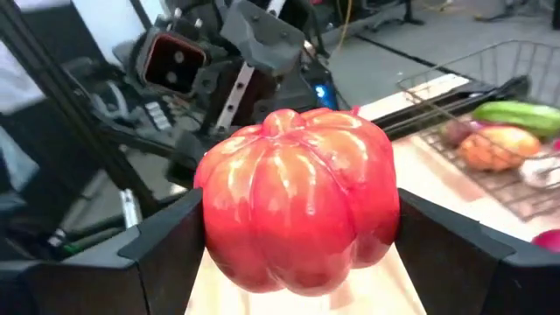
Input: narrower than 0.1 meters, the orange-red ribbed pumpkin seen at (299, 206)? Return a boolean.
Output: True
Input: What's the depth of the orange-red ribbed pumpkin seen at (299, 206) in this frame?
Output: 8.1 centimeters
